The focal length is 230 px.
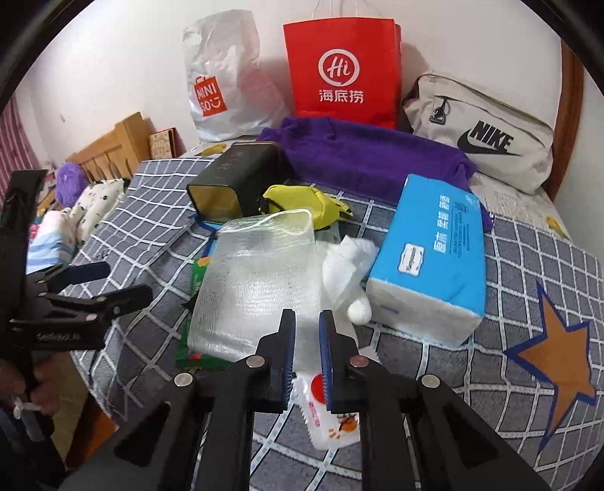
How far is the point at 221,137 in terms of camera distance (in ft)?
1.622

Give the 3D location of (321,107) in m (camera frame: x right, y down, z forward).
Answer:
(0.031, -0.326, 0.432)

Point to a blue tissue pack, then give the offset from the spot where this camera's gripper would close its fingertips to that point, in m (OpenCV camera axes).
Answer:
[430, 249], offset (0.088, -0.042, 0.022)

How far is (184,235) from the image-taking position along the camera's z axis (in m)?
0.274

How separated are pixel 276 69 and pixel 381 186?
493 millimetres

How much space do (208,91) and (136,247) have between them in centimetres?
36.3

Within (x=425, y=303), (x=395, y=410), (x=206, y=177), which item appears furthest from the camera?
(x=206, y=177)

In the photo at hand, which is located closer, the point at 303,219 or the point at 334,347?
the point at 334,347

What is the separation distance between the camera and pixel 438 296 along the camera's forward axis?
0.129 metres

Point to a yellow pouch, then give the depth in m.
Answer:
(302, 204), 0.175 m

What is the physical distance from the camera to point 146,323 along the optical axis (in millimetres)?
188

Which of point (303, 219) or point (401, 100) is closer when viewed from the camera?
point (303, 219)

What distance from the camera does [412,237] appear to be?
0.162 metres

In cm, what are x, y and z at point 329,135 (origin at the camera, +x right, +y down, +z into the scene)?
(4.6, -25.2, 43.3)

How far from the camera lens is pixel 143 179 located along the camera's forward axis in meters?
0.424

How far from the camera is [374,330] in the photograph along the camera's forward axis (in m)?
0.174

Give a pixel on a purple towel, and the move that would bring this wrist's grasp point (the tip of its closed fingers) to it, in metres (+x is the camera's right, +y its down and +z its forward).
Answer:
(370,150), offset (0.114, -0.228, 0.250)

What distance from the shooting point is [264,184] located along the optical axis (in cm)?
28.5

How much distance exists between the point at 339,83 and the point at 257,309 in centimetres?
45.8

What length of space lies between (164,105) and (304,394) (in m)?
1.000

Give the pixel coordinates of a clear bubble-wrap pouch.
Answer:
[256,279]

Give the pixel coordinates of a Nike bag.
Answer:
(487, 139)

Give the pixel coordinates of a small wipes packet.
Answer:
(327, 415)
